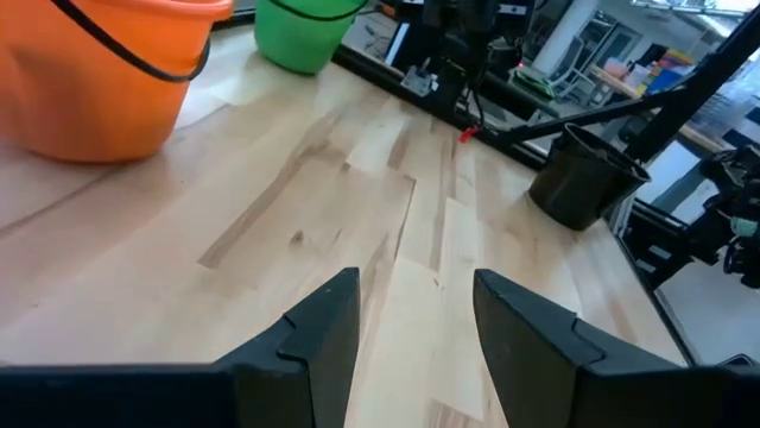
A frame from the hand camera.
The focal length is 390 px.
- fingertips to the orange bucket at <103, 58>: 22.3 centimetres
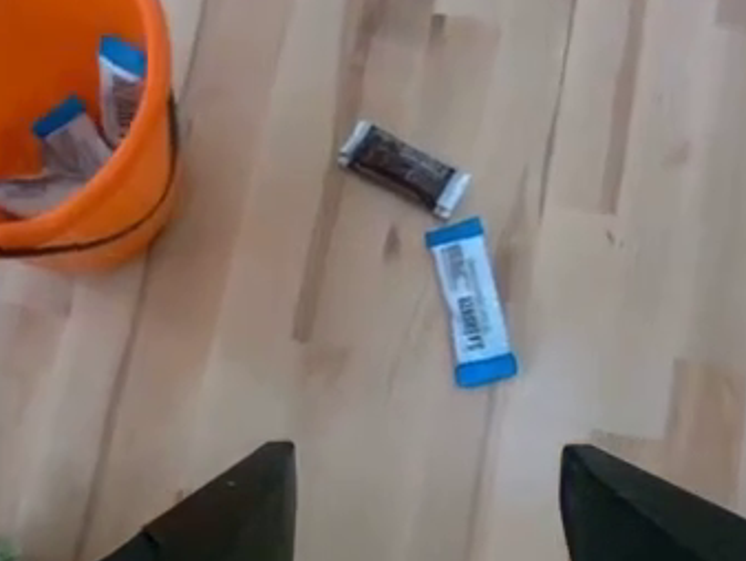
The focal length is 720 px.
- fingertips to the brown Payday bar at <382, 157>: 34.6 centimetres
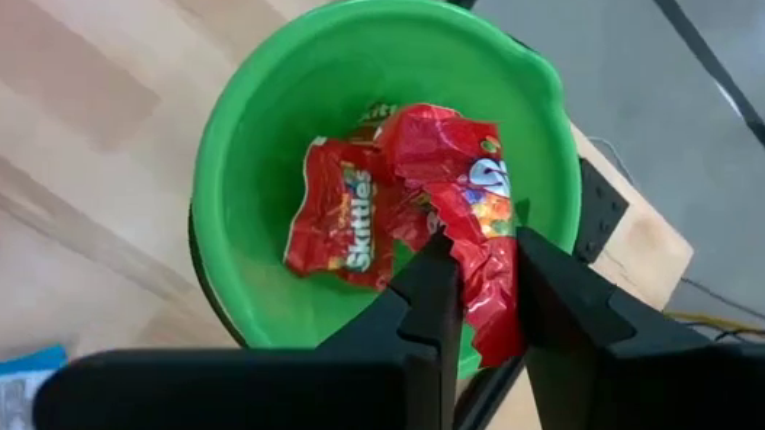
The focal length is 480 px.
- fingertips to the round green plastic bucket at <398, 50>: 15.1 centimetres
